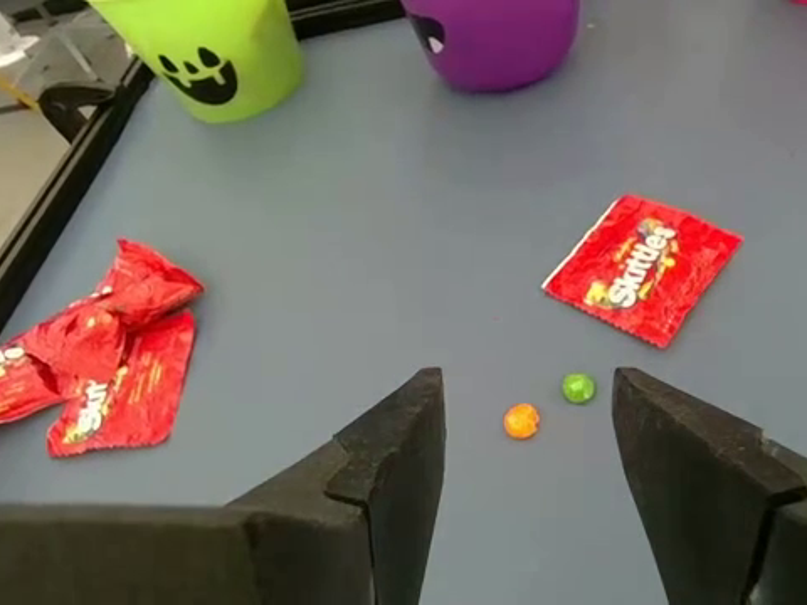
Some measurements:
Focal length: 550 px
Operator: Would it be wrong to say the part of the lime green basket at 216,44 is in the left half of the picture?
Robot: no
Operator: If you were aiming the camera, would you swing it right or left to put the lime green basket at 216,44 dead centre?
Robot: left
